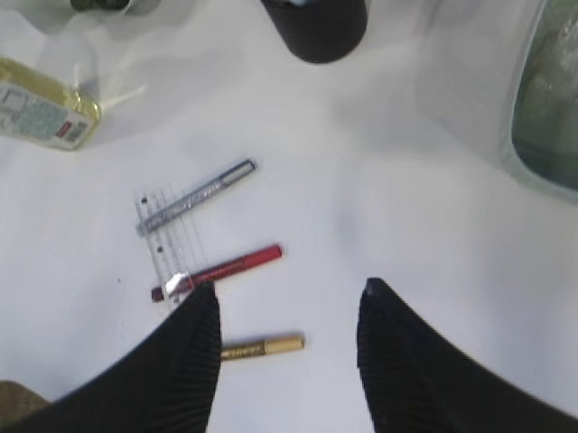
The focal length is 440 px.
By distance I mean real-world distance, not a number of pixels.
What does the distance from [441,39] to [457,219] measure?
0.154m

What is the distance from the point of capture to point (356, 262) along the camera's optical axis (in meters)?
0.378

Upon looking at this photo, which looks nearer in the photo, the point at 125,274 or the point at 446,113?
the point at 446,113

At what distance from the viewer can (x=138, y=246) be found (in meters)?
0.429

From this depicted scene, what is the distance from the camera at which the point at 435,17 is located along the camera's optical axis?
38.3 cm

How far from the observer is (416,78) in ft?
1.250

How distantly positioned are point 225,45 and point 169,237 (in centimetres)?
19.2

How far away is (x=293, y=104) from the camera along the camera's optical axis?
0.406 meters

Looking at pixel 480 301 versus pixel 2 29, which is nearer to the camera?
pixel 480 301

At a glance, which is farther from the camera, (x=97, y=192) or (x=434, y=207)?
(x=97, y=192)

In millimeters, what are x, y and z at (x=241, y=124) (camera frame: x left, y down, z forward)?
(46, -71, 417)

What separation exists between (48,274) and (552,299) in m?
0.457

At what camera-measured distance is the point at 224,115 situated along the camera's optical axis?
1.384 feet

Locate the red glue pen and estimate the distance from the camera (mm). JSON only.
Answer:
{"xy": [227, 269], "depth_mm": 392}

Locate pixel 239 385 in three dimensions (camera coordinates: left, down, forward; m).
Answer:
(0.045, 0.164, 0.391)

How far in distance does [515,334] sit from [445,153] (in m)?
0.150

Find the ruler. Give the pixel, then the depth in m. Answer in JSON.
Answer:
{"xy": [173, 236], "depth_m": 0.418}

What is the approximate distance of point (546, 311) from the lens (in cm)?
34.0

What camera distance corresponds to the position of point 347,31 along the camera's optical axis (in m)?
0.355
